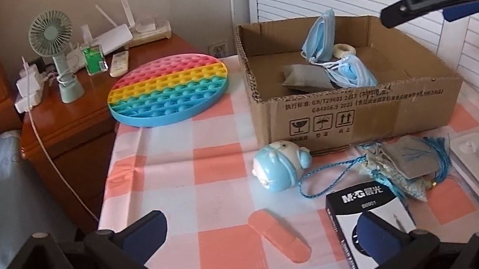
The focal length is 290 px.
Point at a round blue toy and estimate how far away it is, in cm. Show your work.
Position in the image: (279, 163)
Opposite edges: (263, 186), (294, 144)
Size in the image = sqrt((294 - 263)^2 + (186 - 144)^2) = 52 px
Real size: about 4.8 cm
Depth = focal length * real size / size in the image = 290 * 4.8 / 52 = 26.8 cm
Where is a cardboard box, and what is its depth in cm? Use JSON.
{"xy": [415, 97], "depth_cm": 28.7}
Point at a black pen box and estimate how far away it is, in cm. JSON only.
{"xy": [347, 204], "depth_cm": 24.1}
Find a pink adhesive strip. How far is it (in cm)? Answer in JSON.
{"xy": [264, 223], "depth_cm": 25.7}
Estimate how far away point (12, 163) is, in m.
0.45
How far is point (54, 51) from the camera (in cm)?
49.4
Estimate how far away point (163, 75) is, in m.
0.46
